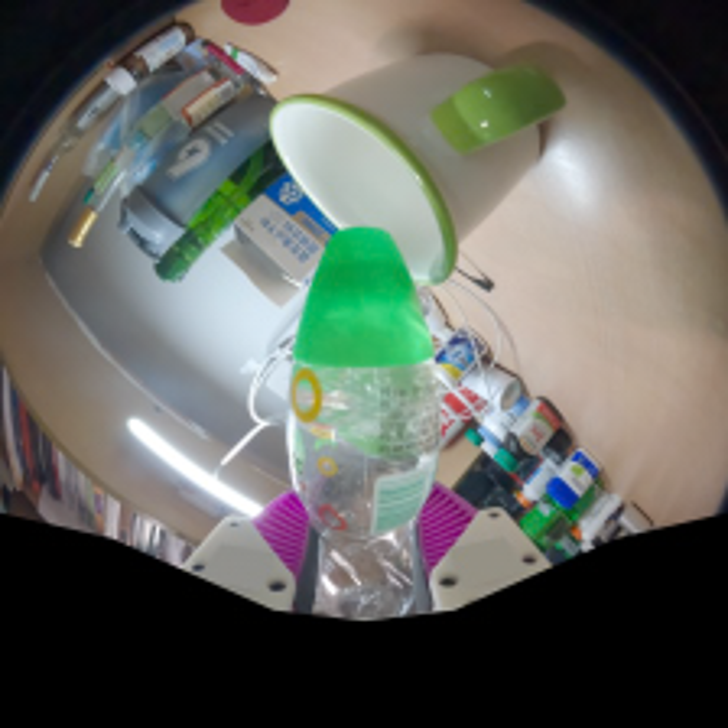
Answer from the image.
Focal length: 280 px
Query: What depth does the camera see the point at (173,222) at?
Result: 22.1 cm or so.
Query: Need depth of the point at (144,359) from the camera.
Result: Somewhere near 48.8 cm.
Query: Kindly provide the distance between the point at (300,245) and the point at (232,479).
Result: Estimated: 40.3 cm.
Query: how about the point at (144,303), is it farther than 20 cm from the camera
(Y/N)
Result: Y
